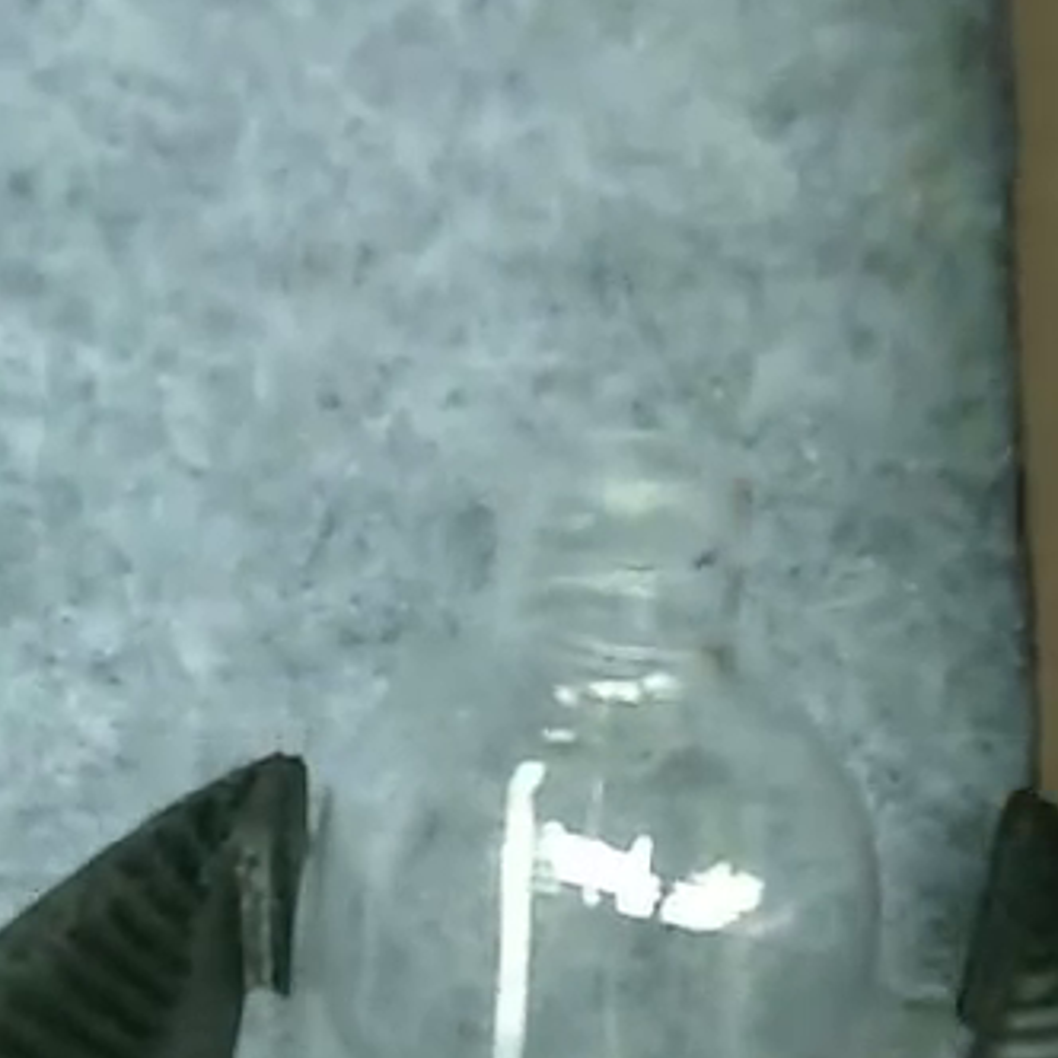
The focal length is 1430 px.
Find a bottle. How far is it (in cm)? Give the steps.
Position in the image: (591, 941)
Edges: (315, 863), (875, 874)
Size in the image = sqrt((875 - 315)**2 + (874 - 863)**2) = 560 px
True size ~ 4.9 cm
Depth = focal length * true size / size in the image = 1430 * 4.9 / 560 = 12.5 cm
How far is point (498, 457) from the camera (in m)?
0.120
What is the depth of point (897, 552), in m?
0.124
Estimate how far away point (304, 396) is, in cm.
11.8
